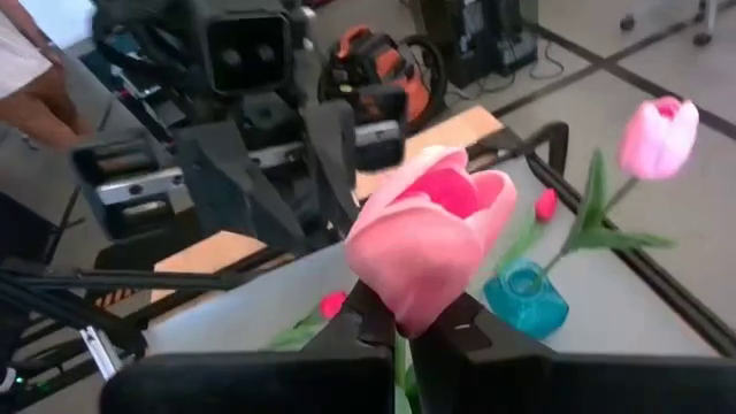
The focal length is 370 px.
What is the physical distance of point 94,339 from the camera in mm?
560

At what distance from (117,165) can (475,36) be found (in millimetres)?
2173

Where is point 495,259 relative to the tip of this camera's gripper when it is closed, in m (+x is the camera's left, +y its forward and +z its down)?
(-0.168, 0.421, 0.052)

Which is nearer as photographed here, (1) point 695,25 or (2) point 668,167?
(2) point 668,167

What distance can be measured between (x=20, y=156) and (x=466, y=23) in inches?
162.16

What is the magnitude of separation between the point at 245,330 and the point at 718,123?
6.405ft

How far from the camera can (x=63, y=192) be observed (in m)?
2.86

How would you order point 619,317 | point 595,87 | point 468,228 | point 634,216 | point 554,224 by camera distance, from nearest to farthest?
point 468,228 < point 619,317 < point 554,224 < point 634,216 < point 595,87

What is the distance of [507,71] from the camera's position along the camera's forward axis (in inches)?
84.66

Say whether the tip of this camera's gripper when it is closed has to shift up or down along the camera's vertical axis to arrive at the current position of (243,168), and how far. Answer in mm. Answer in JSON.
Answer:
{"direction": "up", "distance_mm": 37}

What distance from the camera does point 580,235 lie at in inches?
10.62

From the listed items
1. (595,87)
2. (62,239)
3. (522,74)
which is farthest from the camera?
(62,239)

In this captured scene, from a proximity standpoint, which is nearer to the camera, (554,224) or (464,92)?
(554,224)

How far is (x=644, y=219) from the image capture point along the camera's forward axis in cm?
136.0

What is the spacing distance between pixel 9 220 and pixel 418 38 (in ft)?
8.87

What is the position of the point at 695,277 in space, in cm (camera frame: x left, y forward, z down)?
(-104.9, 118.8, 21.9)

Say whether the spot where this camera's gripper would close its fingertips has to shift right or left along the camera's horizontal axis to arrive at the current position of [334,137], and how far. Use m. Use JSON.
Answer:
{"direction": "left", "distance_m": 0.029}

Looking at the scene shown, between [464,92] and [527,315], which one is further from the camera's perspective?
[464,92]

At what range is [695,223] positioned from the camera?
1.29 meters

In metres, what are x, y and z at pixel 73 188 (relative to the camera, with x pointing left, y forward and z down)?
(2.308, 2.872, -0.169)

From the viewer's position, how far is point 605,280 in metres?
0.47

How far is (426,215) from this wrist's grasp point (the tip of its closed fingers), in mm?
34

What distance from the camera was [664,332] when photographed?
41.0 cm

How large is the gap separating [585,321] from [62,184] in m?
3.71

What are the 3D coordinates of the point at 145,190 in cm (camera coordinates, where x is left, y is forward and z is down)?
(11.2, 18.5, -1.0)

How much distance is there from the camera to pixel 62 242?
8.308 feet

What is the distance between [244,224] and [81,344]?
0.72 meters
